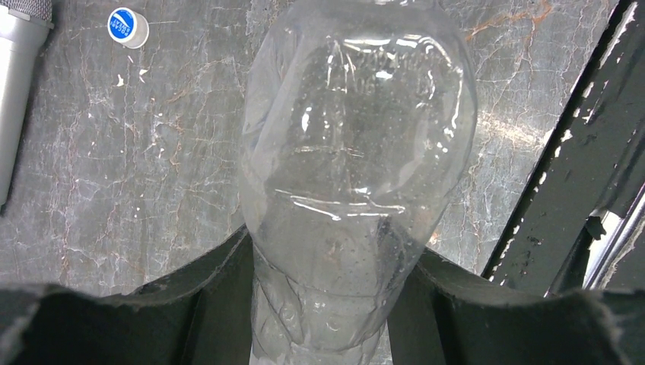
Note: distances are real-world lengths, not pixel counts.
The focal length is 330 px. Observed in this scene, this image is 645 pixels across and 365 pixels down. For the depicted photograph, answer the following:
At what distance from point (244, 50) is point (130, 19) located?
10.2 cm

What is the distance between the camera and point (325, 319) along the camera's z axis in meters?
0.087

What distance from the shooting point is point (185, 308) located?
0.063 meters

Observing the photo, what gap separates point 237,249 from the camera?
10.3 cm

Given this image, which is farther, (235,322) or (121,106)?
(121,106)

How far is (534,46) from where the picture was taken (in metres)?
0.230

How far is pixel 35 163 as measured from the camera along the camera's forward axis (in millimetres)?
323

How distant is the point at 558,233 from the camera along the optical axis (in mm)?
234

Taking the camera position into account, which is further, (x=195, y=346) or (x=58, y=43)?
(x=58, y=43)

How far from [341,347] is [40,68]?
1.287 ft

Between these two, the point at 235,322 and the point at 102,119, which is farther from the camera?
the point at 102,119

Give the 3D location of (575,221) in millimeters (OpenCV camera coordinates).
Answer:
(176, 27, 231)

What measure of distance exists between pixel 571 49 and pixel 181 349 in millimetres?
285

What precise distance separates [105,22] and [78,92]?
7.0 cm

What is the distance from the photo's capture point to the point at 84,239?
1.038 feet

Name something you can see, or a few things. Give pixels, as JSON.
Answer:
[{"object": "clear unlabelled bottle", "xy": [357, 151]}]

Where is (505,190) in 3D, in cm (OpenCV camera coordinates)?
(13.0, 0.5, 23.9)

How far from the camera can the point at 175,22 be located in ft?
0.932
